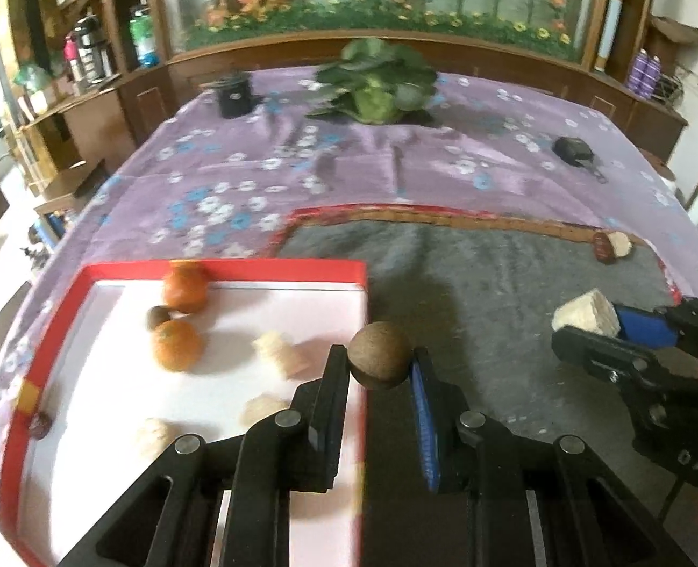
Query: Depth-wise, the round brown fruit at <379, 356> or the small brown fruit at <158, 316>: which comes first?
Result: the round brown fruit
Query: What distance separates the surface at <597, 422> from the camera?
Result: 161 mm
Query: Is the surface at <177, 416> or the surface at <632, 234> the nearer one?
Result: the surface at <177, 416>
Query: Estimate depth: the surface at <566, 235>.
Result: 258 mm
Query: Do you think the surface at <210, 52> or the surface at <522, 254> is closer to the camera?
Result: the surface at <522, 254>
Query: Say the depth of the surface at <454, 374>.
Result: 192 mm
